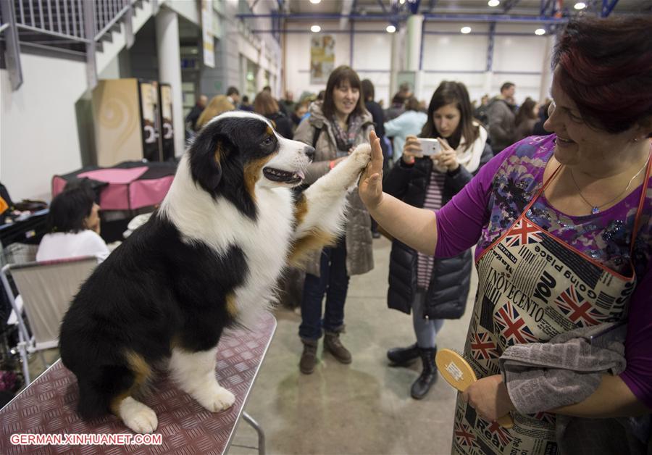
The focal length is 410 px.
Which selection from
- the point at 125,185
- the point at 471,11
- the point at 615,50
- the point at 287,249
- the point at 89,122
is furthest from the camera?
the point at 471,11

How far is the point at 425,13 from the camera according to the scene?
16984mm

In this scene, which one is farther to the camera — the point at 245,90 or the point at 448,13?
the point at 448,13

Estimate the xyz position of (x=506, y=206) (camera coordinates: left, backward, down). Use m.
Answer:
(-0.47, -1.07, -0.05)

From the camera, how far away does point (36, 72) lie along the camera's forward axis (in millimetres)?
4102

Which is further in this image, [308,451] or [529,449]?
[308,451]

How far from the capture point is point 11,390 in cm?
226

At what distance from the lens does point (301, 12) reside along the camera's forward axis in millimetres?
20219

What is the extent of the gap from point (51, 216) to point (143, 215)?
77cm

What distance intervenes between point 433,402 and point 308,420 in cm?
80

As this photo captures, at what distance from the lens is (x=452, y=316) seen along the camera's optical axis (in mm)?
2434

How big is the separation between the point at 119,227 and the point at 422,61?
19.9m

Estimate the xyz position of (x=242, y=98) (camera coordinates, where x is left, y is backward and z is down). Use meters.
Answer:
(2.13, -10.49, -3.30)

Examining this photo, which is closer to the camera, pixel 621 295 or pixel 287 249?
pixel 621 295

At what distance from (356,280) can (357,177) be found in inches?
113

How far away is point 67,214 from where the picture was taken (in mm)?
2539

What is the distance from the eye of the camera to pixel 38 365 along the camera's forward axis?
280cm

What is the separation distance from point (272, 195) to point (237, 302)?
1.39ft

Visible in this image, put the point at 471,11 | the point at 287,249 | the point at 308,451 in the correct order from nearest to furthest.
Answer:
the point at 287,249
the point at 308,451
the point at 471,11

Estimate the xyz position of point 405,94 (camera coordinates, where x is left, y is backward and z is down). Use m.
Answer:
(-1.32, -6.86, -2.22)

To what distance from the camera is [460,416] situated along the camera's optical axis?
125 centimetres

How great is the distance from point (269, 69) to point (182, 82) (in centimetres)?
881

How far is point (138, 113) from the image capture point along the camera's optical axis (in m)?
5.58
